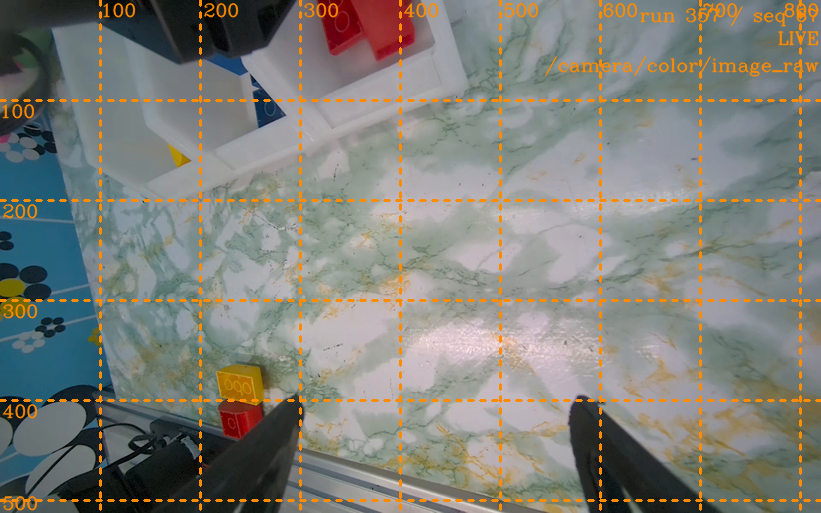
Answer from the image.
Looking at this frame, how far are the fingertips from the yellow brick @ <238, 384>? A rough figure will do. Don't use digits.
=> Thirteen inches
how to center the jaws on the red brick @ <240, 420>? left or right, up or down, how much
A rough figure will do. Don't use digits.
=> Left: nine inches, down: nine inches
